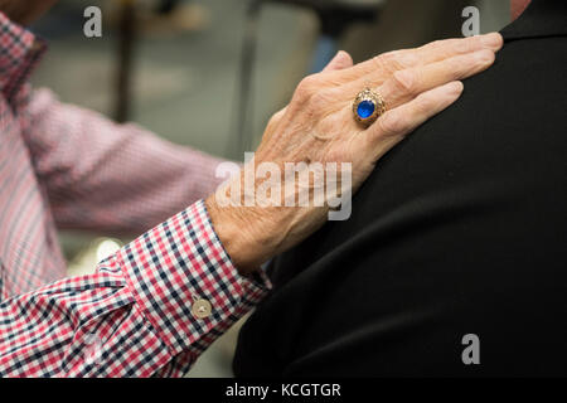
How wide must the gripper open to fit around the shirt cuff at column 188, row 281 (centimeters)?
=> 7.7
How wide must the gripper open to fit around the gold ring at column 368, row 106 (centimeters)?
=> 2.0
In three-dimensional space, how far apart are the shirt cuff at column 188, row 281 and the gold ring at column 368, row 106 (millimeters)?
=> 151
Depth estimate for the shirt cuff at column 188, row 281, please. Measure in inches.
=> 22.5
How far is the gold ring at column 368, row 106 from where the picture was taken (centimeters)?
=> 54.9
